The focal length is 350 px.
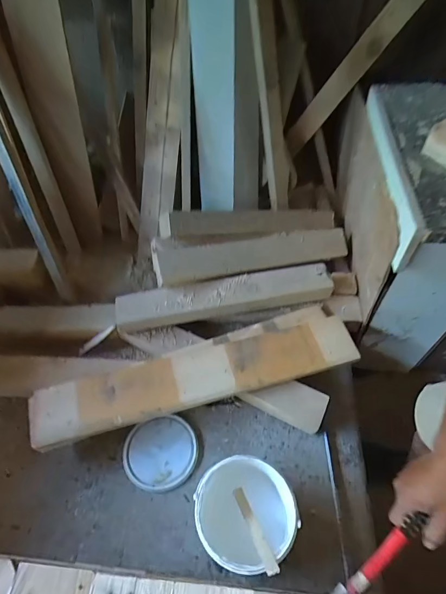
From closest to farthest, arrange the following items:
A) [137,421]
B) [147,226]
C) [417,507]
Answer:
1. [417,507]
2. [137,421]
3. [147,226]

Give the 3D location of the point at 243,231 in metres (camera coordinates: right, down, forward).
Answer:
(0.066, -0.207, 1.117)

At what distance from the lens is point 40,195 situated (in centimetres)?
112.6

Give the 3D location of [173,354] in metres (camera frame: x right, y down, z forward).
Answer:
(-0.129, 0.150, 0.925)

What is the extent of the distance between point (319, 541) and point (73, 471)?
59.2 cm

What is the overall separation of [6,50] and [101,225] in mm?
552

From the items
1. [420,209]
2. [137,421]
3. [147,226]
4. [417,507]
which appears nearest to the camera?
[417,507]

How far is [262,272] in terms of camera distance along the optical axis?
1.041m

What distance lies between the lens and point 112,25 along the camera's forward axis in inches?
46.99

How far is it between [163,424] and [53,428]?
256 millimetres

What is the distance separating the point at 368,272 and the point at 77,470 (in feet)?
2.996

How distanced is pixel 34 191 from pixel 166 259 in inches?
19.24

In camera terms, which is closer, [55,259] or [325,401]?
[325,401]

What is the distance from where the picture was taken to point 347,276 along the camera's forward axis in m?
1.113

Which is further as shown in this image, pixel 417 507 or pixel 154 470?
pixel 154 470

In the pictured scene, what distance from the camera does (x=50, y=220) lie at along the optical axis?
1.199 meters

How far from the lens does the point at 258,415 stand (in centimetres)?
93.9

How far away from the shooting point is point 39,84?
3.127ft

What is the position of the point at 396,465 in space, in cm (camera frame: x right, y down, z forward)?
(52.0, 50.6, 105.8)

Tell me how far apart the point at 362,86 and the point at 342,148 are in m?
0.234

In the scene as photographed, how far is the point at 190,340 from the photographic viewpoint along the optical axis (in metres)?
1.001

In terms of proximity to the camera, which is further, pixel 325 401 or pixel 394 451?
pixel 394 451

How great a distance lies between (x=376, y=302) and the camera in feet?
3.122
